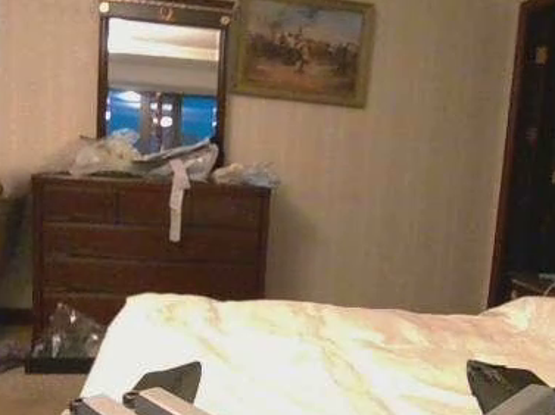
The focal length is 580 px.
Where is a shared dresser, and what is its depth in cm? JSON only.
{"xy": [149, 239], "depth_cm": 296.4}
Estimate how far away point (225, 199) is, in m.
3.01
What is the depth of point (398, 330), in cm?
148.3
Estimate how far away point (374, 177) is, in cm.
368.8
